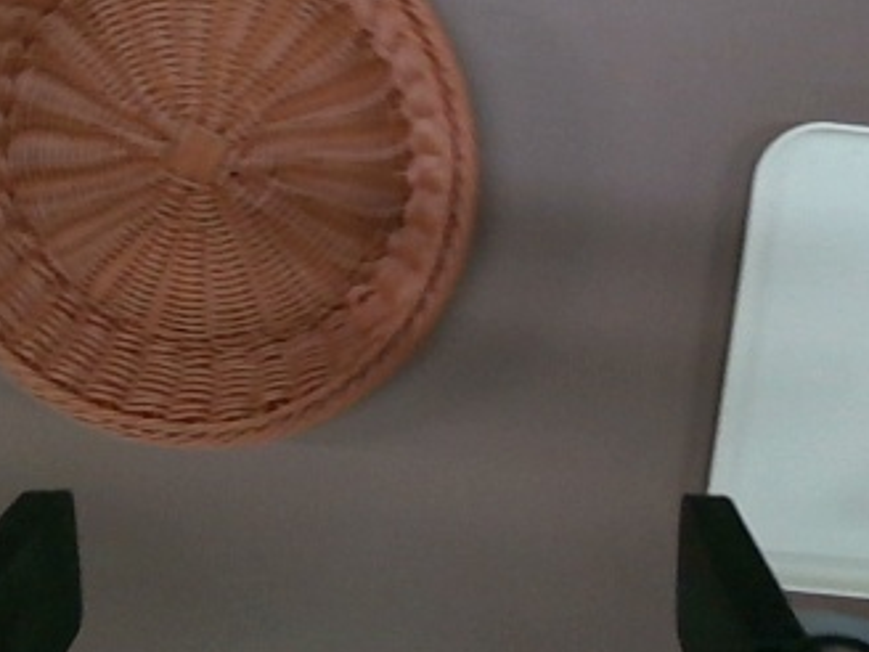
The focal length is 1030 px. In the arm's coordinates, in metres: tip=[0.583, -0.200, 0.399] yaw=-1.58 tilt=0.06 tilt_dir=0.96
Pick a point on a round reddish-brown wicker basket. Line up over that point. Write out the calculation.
Round reddish-brown wicker basket: pixel (186, 152)
Spot straight below the gripper: (466, 193)
Error right in the picture ~ -0.150 m
Error up in the picture ~ 0.017 m
Picture right, in the arm's axes = (cos(yaw), sin(yaw)) = (cos(-1.58), sin(-1.58)) = (-0.009, -1.000)
Picture up, in the arm's axes = (-sin(yaw), cos(yaw)) = (1.000, -0.009)
Move = error right * picture right + error up * picture up = -0.150 * (-0.009, -1.000) + 0.017 * (1.000, -0.009) = (0.018, 0.150) m
Target = tip + move = (0.583, -0.200) + (0.018, 0.150) = (0.601, -0.050) m
Distance to move = sqrt(0.018**2 + 0.150**2) = 0.151 m
Lined up already (within 0.02 m)? 0.151 >= 0.02, so no
